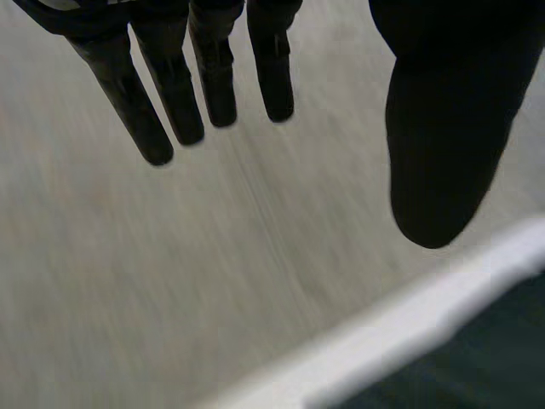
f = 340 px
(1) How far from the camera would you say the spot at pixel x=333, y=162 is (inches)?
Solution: The spot at pixel x=333, y=162 appears at a camera distance of 26.8 inches.
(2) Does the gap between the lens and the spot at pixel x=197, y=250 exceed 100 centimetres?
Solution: No
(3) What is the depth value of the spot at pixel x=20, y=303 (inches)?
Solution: From the lens, the spot at pixel x=20, y=303 is about 20.0 inches away.
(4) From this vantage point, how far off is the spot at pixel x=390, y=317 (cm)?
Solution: Looking through the camera, the spot at pixel x=390, y=317 is about 61.4 centimetres away.
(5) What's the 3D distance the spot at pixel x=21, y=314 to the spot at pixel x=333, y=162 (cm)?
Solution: The distance separating the spot at pixel x=21, y=314 and the spot at pixel x=333, y=162 is roughly 59.4 centimetres.
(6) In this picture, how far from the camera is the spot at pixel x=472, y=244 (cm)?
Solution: From the viewpoint of this photo, the spot at pixel x=472, y=244 is 76.4 centimetres away.
